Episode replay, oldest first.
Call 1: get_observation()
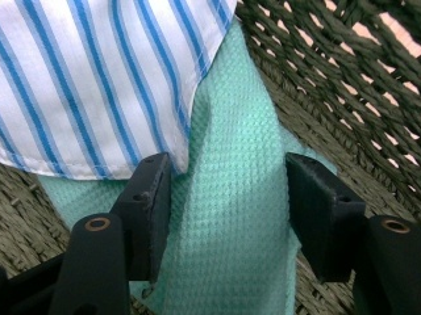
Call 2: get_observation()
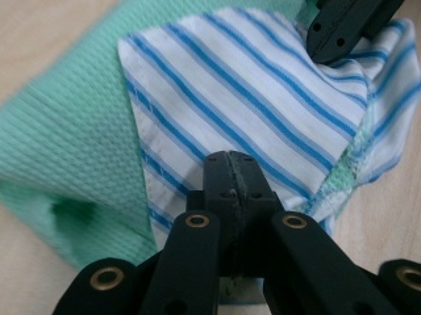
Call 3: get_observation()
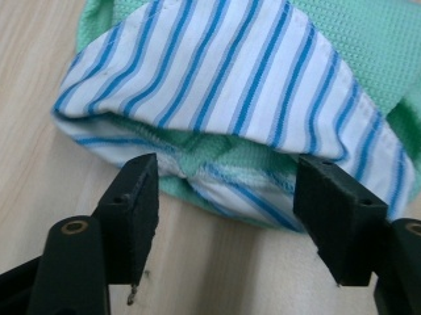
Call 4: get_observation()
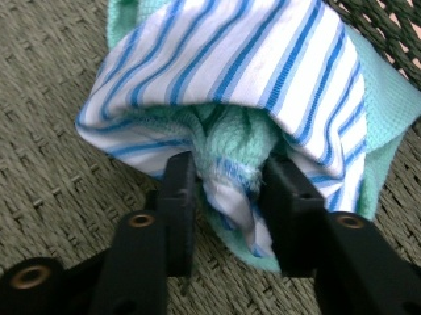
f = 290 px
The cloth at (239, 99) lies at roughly 0.077m from the camera.
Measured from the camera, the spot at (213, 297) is 0.139m away.
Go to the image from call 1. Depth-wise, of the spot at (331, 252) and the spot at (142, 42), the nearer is the spot at (331, 252).
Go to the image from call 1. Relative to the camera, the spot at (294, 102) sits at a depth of 0.153m.
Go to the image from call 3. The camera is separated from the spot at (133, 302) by 0.124m.
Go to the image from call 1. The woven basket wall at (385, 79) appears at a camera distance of 0.103m.
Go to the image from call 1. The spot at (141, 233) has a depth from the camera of 0.072m.
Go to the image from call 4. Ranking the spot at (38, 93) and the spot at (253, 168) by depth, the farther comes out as the spot at (38, 93).
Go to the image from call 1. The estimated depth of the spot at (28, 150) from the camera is 0.106m.
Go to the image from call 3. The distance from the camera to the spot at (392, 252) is 0.065m.
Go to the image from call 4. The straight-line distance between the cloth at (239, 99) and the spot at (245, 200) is 0.033m.
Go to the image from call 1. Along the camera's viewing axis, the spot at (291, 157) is 0.093m out.
